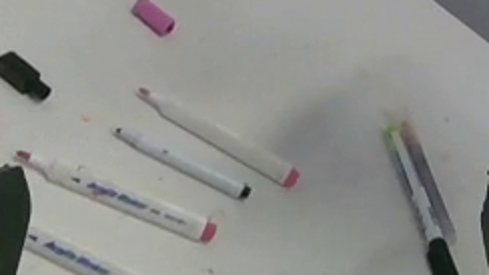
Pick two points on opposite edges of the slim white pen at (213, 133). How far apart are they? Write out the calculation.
Physical span ≈ 11.1 cm
Edge pixels: (139, 92), (297, 180)
Span in pixels = sqrt((297 - 139)^2 + (180 - 92)^2) = 181 px
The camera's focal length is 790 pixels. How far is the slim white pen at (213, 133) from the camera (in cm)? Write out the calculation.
Distance from the camera = focal length * physical span / span in pixels = 790 * 11.1 / 181 = 48.4 cm
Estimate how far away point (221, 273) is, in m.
0.412
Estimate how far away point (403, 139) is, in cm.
55.5
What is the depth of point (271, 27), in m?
0.608
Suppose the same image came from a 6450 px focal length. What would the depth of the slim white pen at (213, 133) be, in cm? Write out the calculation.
Distance from the camera = focal length * physical span / span in pixels = 6450 * 11.1 / 181 = 395.6 cm
